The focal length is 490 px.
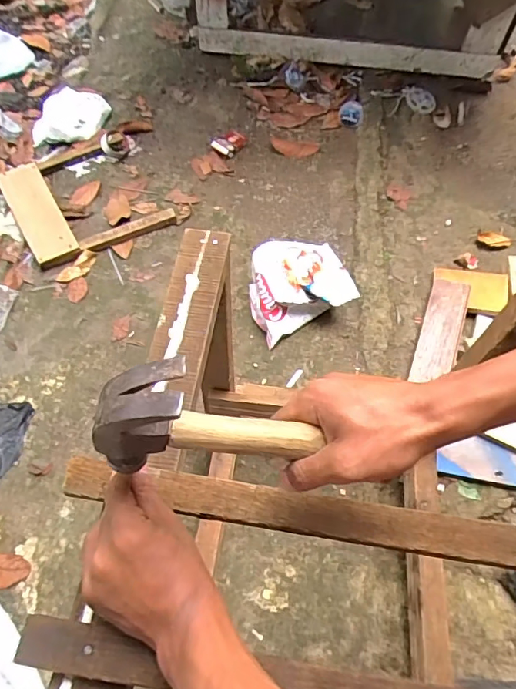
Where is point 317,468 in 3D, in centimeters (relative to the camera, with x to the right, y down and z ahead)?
(3.9, 8.0, 31.8)

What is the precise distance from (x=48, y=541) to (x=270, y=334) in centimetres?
59.5

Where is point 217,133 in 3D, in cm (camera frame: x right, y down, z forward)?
(-11.8, -61.4, 143.0)

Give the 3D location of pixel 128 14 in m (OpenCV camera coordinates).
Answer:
(-0.442, -1.124, 1.669)

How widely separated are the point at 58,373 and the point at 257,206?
66.2cm

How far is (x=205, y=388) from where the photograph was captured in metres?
0.855

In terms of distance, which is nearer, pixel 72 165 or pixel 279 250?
pixel 279 250

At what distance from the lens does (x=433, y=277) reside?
1.184 m

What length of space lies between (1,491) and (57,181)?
80.4 cm

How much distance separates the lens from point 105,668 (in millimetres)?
349

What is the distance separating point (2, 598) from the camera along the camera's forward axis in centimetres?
84.3

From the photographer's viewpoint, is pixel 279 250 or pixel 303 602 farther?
pixel 279 250

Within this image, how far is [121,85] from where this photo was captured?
150.7 cm

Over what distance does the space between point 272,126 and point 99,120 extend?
19.51 inches

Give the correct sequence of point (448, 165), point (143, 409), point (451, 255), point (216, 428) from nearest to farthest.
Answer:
point (143, 409) → point (216, 428) → point (451, 255) → point (448, 165)

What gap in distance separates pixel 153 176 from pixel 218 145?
0.208m

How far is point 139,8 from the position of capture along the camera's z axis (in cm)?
165.9

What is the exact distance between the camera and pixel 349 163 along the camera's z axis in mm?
1418

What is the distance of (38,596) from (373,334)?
0.830 metres

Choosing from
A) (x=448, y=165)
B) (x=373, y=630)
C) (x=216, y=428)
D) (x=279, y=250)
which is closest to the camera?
(x=216, y=428)

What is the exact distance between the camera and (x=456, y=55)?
1545 millimetres

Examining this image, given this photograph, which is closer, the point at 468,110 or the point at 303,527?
the point at 303,527

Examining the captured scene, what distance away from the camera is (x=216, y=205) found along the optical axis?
1.302 meters
